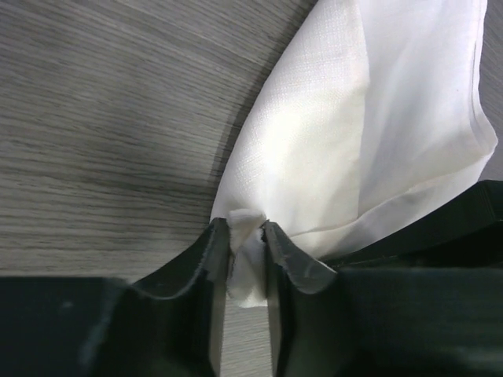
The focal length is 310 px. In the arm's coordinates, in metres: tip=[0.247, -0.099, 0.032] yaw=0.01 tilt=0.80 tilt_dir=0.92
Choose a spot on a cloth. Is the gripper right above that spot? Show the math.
Cloth: pixel (367, 131)
Spot straight below the gripper: (245, 227)
Offset right in the picture: about 0.102 m
Offset up in the picture: about 0.040 m
Picture right, in the arm's axes = (cos(yaw), sin(yaw)) = (cos(0.01), sin(0.01)) = (1.000, 0.010)
Picture up, in the arm's axes = (-sin(yaw), cos(yaw)) = (-0.010, 1.000)
Move = offset right * picture right + offset up * picture up = 0.102 * (1.000, 0.010) + 0.040 * (-0.010, 1.000) = (0.102, 0.041) m
Goal = tip + move = (0.247, -0.099) + (0.102, 0.041) = (0.349, -0.058) m
Distance to move = sqrt(0.102^2 + 0.041^2) = 0.110 m
Lined up (within 0.02 m)? 0.110 >= 0.02, so no
